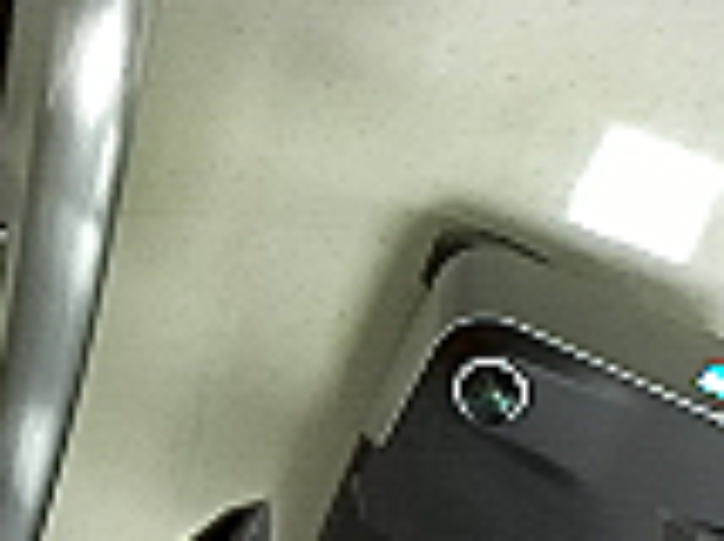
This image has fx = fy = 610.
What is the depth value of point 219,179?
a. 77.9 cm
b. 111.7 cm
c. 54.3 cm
a
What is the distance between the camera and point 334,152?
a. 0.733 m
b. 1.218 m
a
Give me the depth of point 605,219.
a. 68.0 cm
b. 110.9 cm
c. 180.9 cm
a
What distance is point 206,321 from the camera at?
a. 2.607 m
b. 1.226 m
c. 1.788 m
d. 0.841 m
d
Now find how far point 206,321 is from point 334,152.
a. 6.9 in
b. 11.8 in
b
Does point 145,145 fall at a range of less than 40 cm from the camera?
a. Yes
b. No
b
